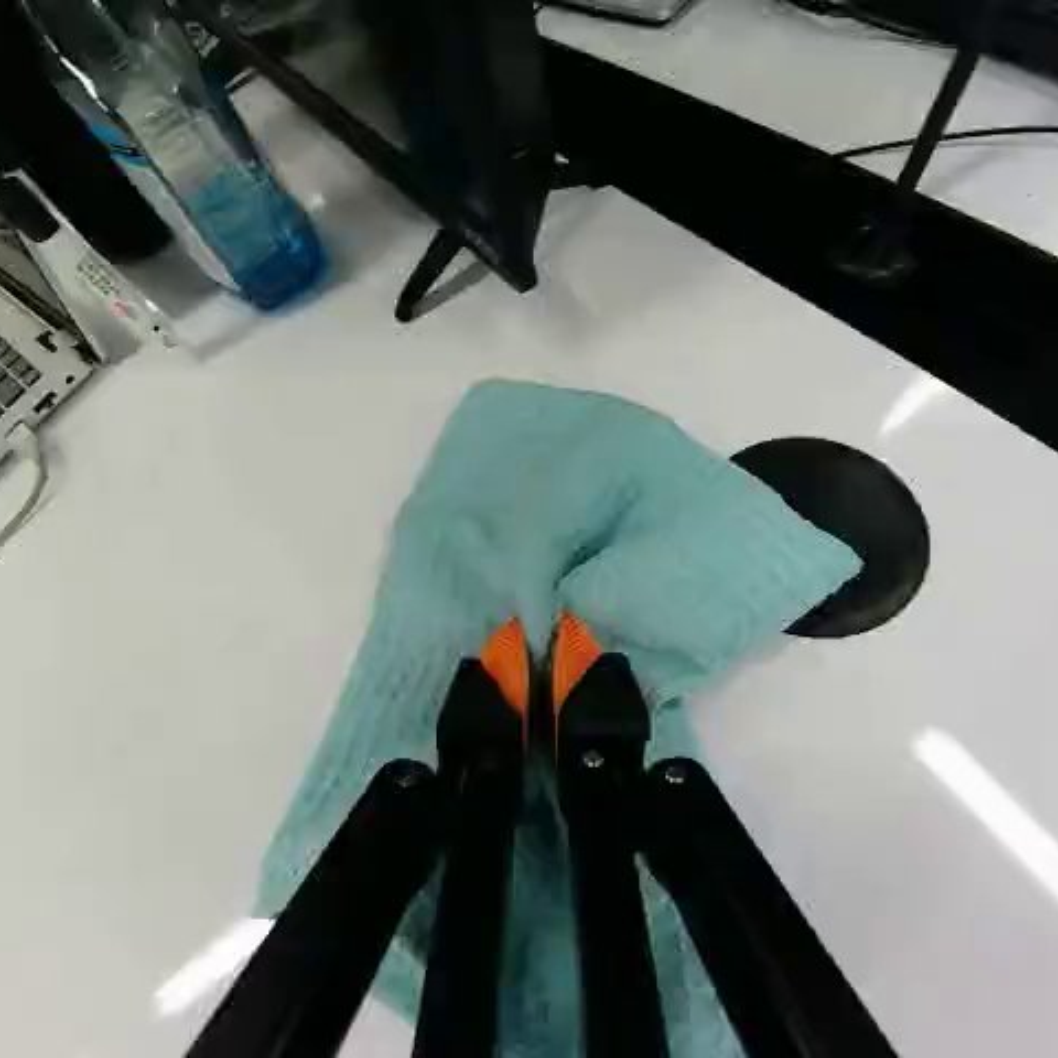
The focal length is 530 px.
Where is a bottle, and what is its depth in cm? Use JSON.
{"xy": [126, 60], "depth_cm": 22.7}
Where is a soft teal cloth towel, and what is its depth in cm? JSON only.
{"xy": [556, 497], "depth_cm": 22.6}
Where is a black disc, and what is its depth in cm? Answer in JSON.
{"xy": [836, 486], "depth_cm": 22.1}
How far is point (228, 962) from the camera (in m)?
0.190
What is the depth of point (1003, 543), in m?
0.201
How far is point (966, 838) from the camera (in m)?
0.167
